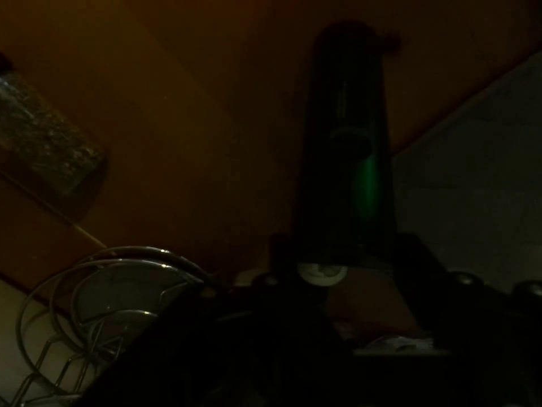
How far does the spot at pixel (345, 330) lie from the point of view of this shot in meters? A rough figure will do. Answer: about 0.39 meters
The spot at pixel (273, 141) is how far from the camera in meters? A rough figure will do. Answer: about 0.30 meters
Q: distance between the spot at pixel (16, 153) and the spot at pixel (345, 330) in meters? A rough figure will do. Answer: about 0.30 meters
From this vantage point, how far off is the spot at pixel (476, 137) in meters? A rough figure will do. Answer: about 0.30 meters
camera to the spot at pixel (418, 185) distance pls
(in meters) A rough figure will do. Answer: about 0.32 meters
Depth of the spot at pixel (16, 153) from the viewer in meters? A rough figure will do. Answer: about 0.26 meters
